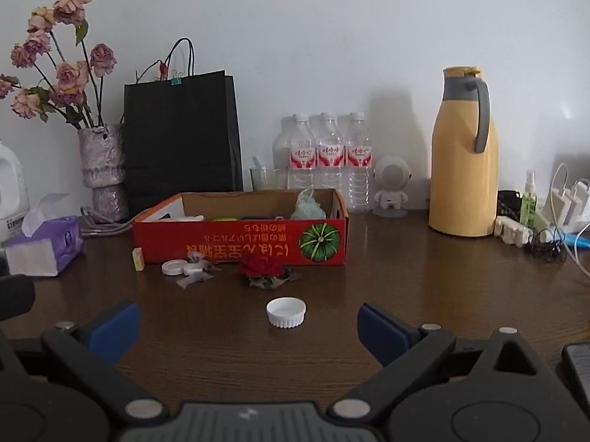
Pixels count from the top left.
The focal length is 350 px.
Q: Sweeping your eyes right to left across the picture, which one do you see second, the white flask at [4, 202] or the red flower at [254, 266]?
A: the white flask
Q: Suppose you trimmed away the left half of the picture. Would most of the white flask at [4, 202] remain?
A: no
